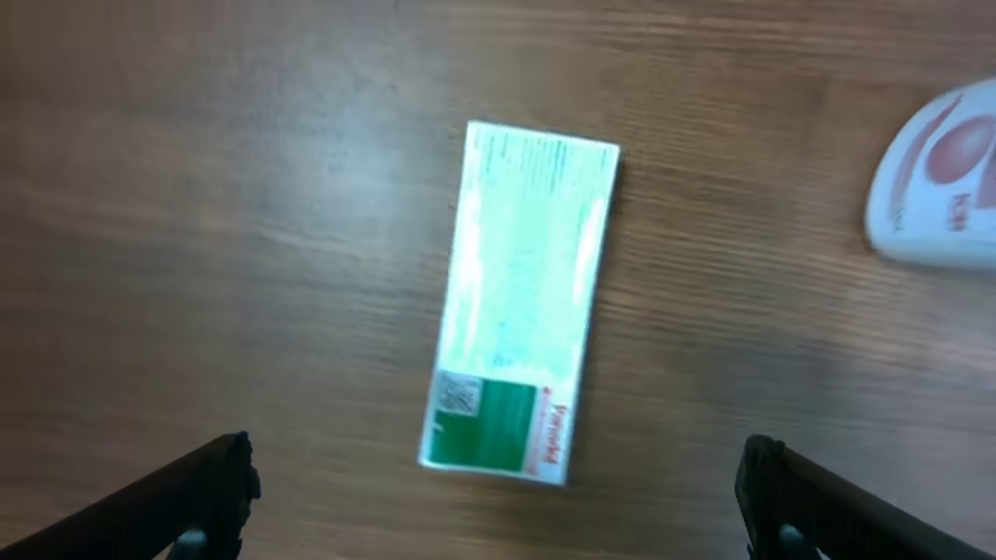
> For the fingers to point straight at the green-and-white box at column 537, row 179, how much horizontal and vertical travel is needed (centimetres)? Format: JSON Count right and down as positive.
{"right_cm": 1.4, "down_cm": -2.7}
> In the approach direction, what's the distance between the fingertips and the green-and-white box at column 537, row 179 (centimetres)? Format: JSON
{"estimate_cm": 10.1}
